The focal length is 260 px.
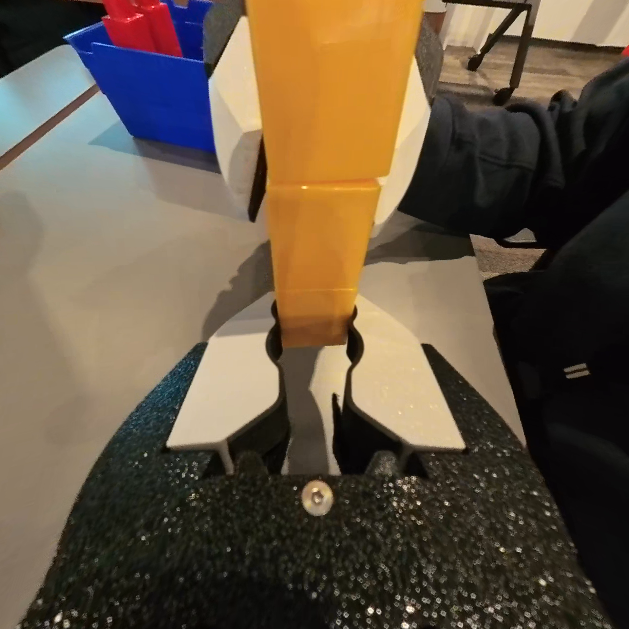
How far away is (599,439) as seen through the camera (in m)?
0.153

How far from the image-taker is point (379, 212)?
8.5 centimetres

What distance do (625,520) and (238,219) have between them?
1.215ft

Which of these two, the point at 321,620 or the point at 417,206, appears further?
the point at 417,206

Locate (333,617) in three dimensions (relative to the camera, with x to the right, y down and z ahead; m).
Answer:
(0.003, 0.043, 0.037)

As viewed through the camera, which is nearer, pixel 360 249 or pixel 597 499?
pixel 360 249

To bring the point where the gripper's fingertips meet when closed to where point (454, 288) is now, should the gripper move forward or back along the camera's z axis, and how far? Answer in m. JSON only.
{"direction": "forward", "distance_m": 0.123}

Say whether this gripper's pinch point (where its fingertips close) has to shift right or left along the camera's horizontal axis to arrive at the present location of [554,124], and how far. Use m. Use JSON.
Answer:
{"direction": "right", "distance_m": 0.214}

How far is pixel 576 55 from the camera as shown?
8.932 feet

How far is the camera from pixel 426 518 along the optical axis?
0.047 metres

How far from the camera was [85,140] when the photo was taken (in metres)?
0.372

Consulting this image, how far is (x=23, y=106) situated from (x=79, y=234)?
33.6 cm

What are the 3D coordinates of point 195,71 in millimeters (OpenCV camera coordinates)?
(-126, -258, 280)

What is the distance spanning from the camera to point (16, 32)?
2.789 feet

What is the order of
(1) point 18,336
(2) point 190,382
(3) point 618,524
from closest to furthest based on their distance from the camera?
(2) point 190,382
(3) point 618,524
(1) point 18,336

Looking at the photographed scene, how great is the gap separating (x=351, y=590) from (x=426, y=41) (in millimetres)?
176

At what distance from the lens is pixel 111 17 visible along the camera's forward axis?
0.284m

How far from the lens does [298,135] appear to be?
2.44 inches

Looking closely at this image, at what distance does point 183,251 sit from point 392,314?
22.1 cm

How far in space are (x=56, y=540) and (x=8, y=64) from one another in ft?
4.248

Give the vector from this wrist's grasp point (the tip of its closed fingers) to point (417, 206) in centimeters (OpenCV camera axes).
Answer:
(10.2, -9.8, 11.8)

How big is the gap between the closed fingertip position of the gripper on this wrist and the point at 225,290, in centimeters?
14.0

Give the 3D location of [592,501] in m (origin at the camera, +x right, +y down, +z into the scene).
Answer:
(0.159, 0.107, 0.151)

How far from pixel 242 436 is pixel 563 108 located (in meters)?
0.365

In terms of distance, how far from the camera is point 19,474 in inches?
6.75

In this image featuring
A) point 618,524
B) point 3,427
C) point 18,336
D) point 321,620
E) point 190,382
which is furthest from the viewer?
point 18,336

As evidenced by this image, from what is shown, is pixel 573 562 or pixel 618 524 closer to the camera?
pixel 573 562
